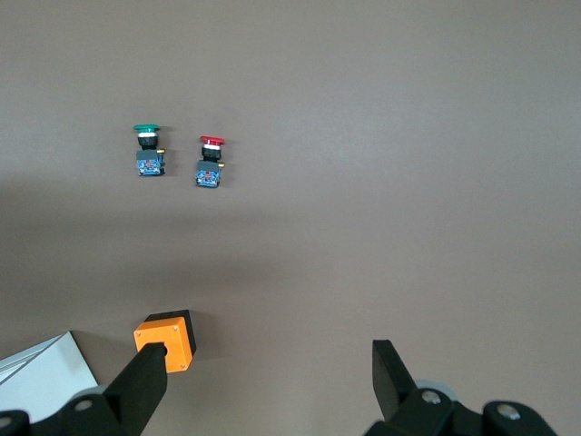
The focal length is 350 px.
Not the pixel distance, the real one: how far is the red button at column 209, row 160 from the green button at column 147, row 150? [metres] Roughly 0.096 m.
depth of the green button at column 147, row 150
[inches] Somewhere near 21.4 in.
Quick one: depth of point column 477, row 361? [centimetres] About 63.7 cm.
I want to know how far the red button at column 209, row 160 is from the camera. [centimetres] The red button at column 209, row 160 sits about 55.4 cm away.
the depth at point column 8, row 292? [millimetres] 600 mm or so.
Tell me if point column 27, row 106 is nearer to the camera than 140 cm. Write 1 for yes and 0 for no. 1
